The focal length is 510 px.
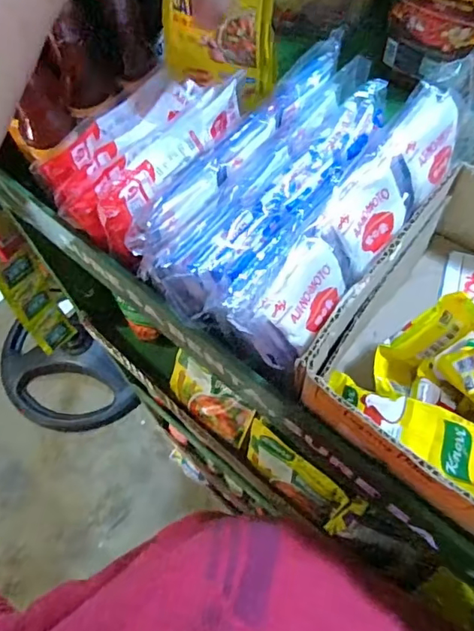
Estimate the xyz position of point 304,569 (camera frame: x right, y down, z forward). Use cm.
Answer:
(3.9, 14.5, 29.5)

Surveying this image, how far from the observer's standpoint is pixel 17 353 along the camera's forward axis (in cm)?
154.9

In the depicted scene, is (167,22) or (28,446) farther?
(28,446)

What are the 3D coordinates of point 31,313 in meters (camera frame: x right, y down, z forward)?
(-0.296, -0.003, 0.739)

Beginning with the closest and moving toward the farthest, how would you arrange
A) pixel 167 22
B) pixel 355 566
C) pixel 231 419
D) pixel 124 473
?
1. pixel 167 22
2. pixel 355 566
3. pixel 231 419
4. pixel 124 473

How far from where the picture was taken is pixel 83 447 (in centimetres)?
149.3

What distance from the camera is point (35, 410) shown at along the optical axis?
1.528 metres

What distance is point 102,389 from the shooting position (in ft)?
4.838

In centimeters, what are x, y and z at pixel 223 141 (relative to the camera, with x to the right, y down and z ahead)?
(-0.9, -11.5, 33.1)

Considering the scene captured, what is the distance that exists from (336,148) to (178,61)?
0.129 m

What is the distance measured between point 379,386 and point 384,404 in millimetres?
18

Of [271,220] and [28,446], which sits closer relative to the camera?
[271,220]

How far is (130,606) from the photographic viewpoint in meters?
0.212

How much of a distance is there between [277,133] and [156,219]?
4.16 inches

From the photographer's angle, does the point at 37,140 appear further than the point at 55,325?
No

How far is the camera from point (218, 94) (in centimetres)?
32.1

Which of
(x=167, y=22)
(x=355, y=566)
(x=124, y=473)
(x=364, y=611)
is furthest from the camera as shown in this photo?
(x=124, y=473)

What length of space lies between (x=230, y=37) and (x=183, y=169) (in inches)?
3.71

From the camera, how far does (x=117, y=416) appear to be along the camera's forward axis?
148.2 cm

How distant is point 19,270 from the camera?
671mm

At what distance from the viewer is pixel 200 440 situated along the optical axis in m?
0.576

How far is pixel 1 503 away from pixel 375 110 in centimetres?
152.3

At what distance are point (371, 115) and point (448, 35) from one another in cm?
12.2
